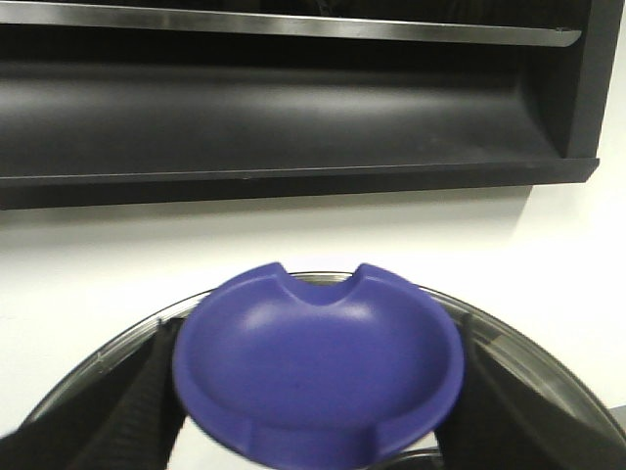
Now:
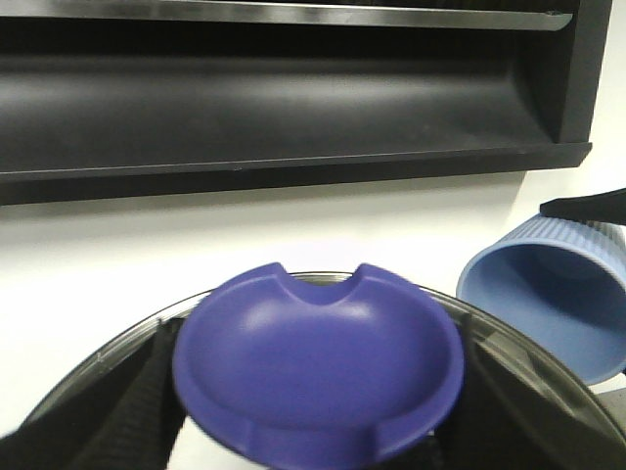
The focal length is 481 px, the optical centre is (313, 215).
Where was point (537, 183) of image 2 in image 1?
[544, 198]
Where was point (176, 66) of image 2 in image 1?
[186, 75]
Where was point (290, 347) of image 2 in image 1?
moved
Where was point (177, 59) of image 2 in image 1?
[188, 68]
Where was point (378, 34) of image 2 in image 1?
[386, 47]
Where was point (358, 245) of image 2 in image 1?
[363, 257]
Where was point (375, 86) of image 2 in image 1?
[383, 99]
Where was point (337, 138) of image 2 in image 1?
[345, 149]
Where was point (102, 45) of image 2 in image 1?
[114, 53]
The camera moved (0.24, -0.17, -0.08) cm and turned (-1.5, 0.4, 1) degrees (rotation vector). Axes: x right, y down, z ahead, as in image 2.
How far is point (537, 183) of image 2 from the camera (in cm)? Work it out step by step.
Same point in image 1: (544, 198)
Lens distortion: small
Corrected for the turn = (544, 198) rotated by (1.5, -0.4, -1) degrees = (540, 181)
Parallax in x = 540 − 537 = 3 px, too small to triangulate
Depth by eye ≈ 52.0 cm
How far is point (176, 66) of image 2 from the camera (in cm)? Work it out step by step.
Same point in image 1: (186, 75)
Lens distortion: small
Corrected for the turn = (186, 75) rotated by (1.5, -0.4, -1) degrees = (179, 63)
Parallax in x = 179 − 176 = 3 px, too small to triangulate
Depth by eye ≈ 37.0 cm
